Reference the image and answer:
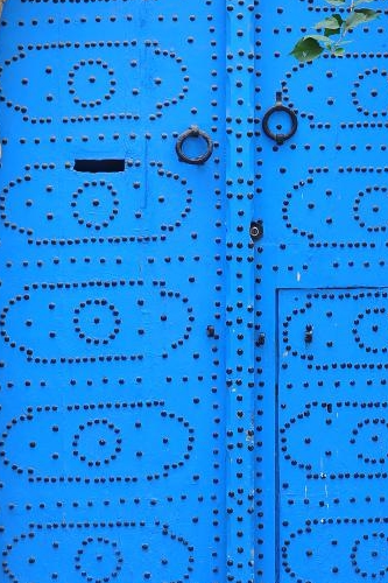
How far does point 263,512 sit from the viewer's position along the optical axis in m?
3.75

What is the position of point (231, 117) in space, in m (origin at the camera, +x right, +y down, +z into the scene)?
(0.12, -0.58, 3.59)

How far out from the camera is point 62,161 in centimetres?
361

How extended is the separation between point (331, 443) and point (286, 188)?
2.88 ft

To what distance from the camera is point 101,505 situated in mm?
3704

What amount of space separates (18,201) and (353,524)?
1.56m

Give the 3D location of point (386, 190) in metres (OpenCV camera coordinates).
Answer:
(0.65, -0.34, 3.67)

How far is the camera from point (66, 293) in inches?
144

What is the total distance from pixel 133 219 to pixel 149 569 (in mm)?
1163

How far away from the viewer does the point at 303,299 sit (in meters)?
3.69

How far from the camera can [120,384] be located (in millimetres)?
3679

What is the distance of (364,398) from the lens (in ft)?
12.2

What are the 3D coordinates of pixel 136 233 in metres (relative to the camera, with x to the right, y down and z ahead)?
(-0.19, -0.19, 3.64)

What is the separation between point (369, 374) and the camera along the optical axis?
12.2ft

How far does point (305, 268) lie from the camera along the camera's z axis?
3.68 meters

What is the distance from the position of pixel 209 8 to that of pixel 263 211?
2.33 ft

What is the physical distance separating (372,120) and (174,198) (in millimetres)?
726

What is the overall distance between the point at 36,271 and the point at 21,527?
0.84 m
